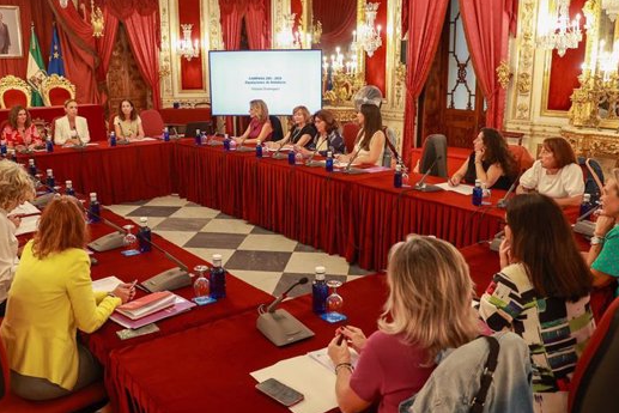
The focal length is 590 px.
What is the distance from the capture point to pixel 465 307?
1.42 metres

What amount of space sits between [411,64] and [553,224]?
18.6 feet

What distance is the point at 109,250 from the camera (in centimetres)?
291

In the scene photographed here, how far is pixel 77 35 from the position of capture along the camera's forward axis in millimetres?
9495

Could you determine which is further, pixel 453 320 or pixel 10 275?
pixel 10 275

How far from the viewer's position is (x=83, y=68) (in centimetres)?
976

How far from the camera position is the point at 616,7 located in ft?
17.4

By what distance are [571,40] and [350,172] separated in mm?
2536

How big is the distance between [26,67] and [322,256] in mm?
6971

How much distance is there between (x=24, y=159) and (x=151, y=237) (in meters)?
3.37

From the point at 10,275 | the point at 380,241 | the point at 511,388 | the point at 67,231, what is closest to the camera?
the point at 511,388

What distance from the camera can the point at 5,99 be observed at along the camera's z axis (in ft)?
29.6

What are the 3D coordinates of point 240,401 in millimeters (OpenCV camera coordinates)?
(-193, 543, 1631)

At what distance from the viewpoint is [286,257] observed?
4810 millimetres

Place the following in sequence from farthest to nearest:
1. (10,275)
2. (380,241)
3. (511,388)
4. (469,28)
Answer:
(469,28)
(380,241)
(10,275)
(511,388)

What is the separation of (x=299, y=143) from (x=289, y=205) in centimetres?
92

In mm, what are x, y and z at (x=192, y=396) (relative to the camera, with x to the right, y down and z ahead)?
(-332, 539, 1657)

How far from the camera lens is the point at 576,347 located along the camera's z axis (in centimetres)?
179

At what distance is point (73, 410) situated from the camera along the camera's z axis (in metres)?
1.96

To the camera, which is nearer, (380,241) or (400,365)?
(400,365)

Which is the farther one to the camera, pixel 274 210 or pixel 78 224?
pixel 274 210

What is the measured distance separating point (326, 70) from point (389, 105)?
5.32ft

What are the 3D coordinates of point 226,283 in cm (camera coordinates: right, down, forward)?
(-36, 33, 254)
